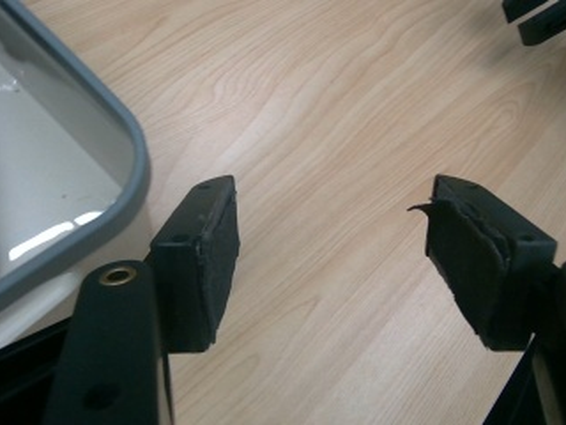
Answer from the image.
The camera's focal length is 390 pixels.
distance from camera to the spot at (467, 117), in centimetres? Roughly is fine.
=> 32 cm.
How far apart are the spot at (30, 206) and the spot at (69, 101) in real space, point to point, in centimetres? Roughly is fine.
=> 6 cm.
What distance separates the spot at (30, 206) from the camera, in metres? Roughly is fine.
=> 0.23 m.
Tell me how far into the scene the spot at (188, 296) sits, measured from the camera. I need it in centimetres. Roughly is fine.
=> 8 cm.
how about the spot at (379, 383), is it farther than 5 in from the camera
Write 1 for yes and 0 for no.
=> 1
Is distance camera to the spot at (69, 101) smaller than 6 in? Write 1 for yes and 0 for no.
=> 0
